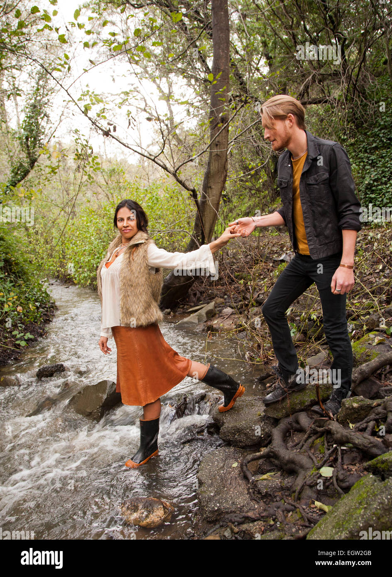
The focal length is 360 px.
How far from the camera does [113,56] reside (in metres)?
4.79

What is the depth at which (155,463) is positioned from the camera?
3.31 m

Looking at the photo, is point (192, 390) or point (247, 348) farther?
point (247, 348)

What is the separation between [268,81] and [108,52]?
4209mm

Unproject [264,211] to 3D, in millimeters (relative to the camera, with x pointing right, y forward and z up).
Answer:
(2226, 11586, 2523)

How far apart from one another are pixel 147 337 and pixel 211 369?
703 mm

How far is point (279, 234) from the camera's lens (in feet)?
32.2

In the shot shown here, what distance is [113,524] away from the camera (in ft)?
8.73

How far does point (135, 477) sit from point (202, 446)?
721mm

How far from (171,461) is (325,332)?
74.4 inches

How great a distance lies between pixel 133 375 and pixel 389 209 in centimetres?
844

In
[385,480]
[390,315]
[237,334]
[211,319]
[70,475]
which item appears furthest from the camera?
[211,319]

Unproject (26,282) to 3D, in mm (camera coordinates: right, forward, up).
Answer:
(-3703, 7781, 141)

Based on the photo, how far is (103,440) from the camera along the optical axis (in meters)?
3.91

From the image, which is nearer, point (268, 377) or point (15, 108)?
point (268, 377)

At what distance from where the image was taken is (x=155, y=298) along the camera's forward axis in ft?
10.1

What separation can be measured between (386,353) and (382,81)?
9.63m

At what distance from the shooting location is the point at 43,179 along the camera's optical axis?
316 inches

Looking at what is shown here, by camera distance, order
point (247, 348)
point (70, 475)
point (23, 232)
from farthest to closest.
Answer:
point (23, 232), point (247, 348), point (70, 475)

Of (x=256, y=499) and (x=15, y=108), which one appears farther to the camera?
(x=15, y=108)

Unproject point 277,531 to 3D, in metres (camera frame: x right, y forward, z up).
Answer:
(0.49, 2.14, -1.47)

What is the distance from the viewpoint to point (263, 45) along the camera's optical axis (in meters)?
11.1

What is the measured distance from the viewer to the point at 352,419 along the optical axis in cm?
268
